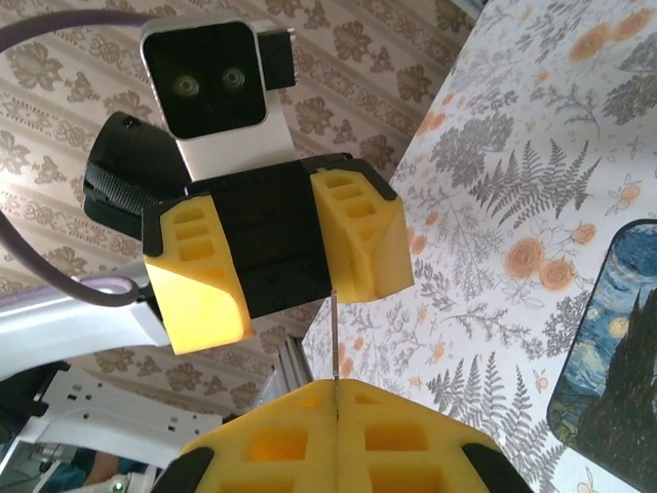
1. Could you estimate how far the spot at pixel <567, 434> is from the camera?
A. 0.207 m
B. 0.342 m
A
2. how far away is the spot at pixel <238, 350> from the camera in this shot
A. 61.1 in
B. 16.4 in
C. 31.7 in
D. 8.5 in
C
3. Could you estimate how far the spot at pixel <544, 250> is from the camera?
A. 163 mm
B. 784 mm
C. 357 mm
C
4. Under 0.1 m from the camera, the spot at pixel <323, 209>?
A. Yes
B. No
B
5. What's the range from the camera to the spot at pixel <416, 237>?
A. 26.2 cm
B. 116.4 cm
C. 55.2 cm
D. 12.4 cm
C
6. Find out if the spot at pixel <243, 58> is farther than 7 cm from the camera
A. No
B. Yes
B
